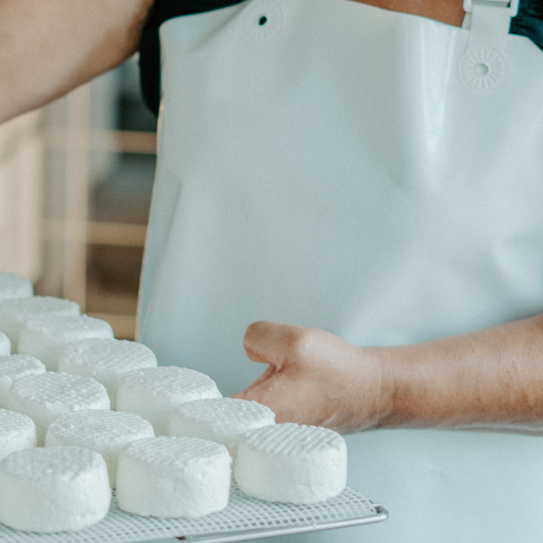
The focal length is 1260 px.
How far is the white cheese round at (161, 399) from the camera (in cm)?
113.9
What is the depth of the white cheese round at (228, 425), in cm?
107.2
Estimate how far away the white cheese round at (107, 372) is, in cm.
121.5
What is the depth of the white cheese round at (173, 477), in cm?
97.0
